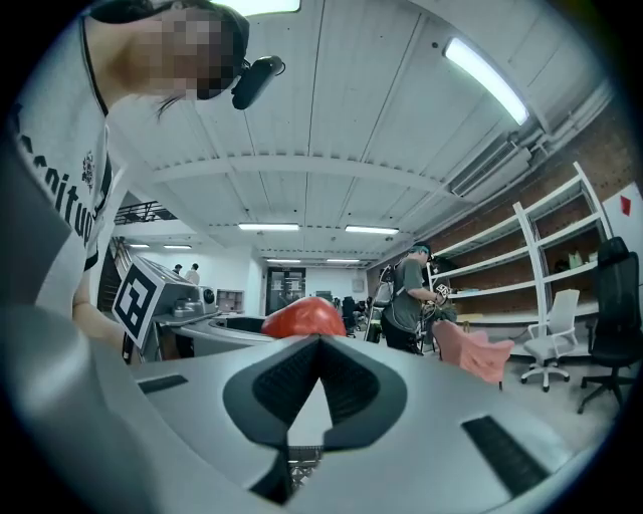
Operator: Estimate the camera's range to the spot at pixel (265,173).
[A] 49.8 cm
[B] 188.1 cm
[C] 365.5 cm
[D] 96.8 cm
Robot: B
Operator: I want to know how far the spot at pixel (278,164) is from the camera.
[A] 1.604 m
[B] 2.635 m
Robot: A
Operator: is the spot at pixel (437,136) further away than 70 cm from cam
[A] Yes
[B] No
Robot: A
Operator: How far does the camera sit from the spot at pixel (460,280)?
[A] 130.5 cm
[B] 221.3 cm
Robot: B
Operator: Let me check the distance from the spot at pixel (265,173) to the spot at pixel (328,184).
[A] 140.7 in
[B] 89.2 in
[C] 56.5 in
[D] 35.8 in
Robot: D
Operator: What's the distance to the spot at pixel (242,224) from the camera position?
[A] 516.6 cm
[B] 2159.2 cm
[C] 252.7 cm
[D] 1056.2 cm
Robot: C
